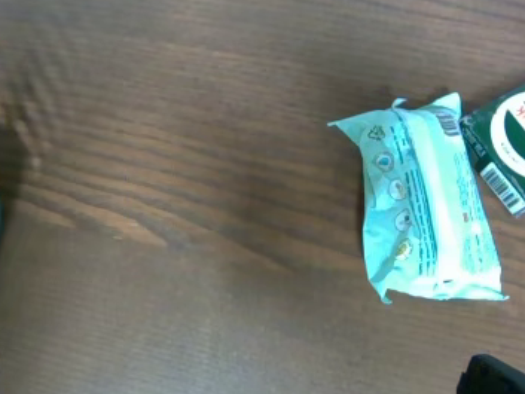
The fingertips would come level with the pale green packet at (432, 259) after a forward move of 142 mm.
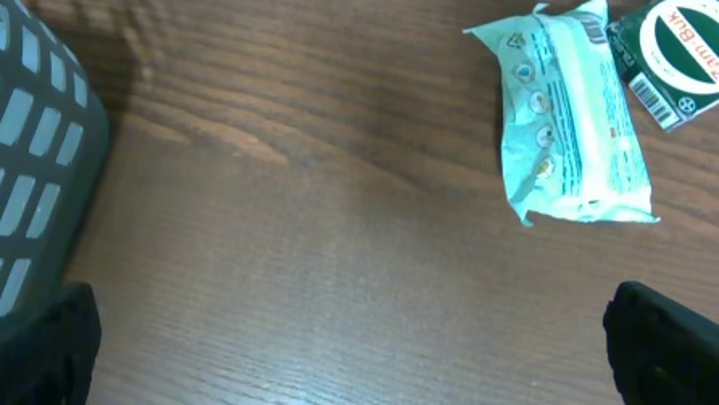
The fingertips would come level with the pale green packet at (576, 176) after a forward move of 142 mm.
